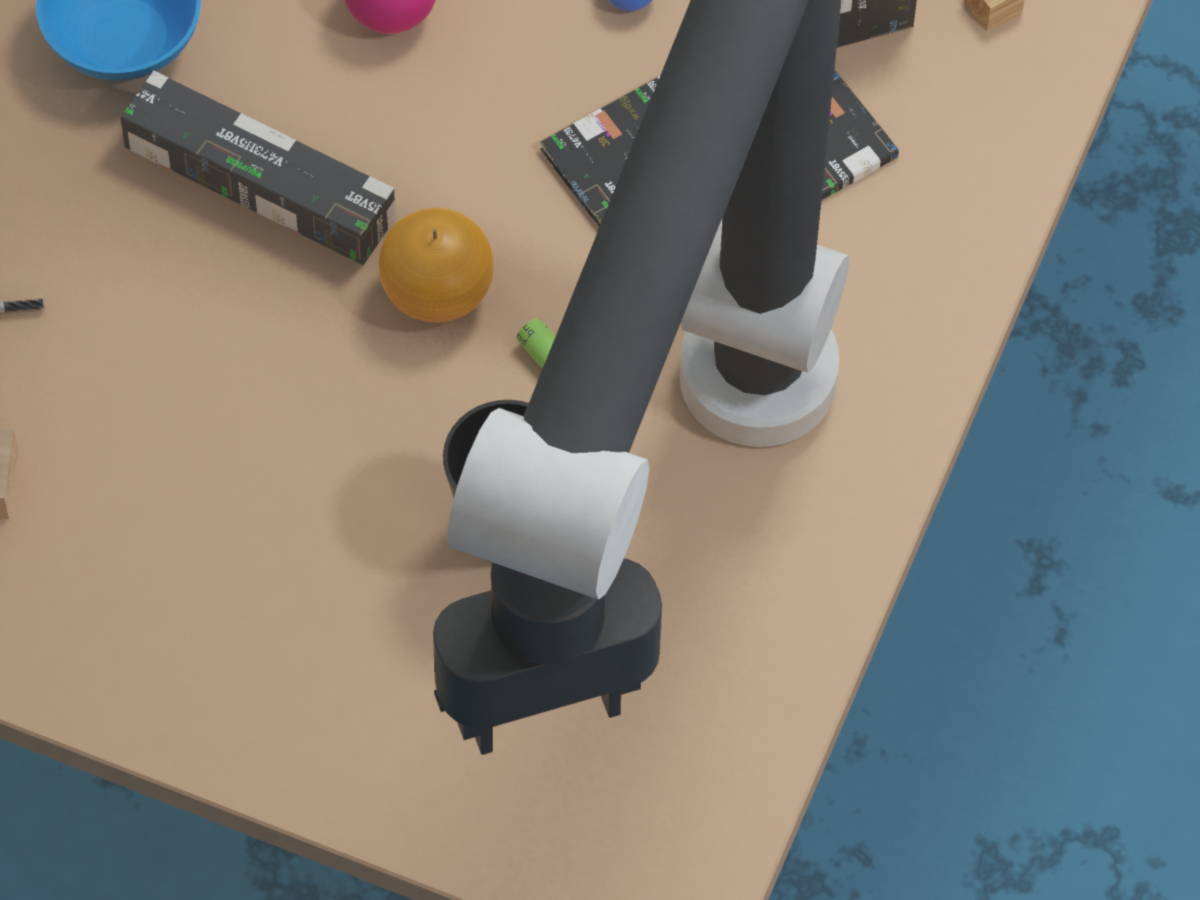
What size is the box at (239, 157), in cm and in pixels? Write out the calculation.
True size ~ 19.5 cm
Edges: (130, 104), (386, 230)
Apparent size = sqrt((386 - 130)**2 + (230 - 104)**2) = 285 px
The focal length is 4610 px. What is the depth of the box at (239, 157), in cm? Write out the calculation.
Distance from the camera = focal length * true size / apparent size = 4610 * 19.5 / 285 = 315.4 cm
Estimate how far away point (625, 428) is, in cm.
249.2
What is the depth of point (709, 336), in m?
2.967
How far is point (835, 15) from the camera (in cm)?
266.2
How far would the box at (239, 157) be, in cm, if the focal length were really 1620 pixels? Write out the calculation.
Distance from the camera = focal length * true size / apparent size = 1620 * 19.5 / 285 = 110.8 cm
